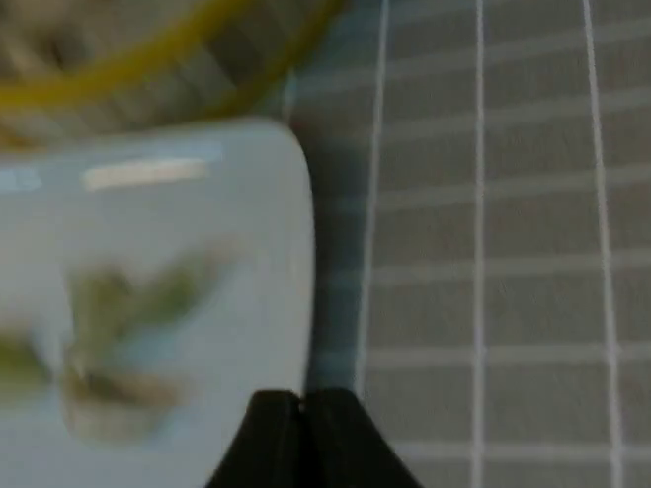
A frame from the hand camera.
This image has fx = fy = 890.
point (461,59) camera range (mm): 416
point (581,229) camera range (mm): 356
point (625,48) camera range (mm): 388
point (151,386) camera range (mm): 380
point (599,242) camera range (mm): 352
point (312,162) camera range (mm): 417
